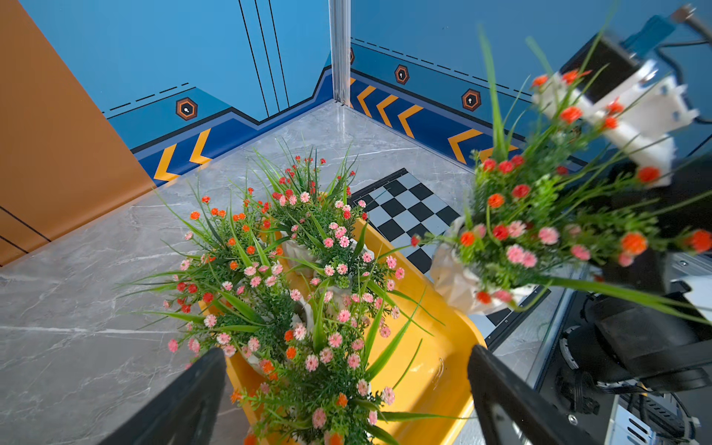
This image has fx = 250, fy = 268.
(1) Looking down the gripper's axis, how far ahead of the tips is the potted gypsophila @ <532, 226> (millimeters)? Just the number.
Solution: 86
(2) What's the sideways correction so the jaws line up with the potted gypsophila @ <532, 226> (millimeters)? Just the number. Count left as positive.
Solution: -125
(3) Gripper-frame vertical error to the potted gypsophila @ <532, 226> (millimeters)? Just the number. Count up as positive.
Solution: 7
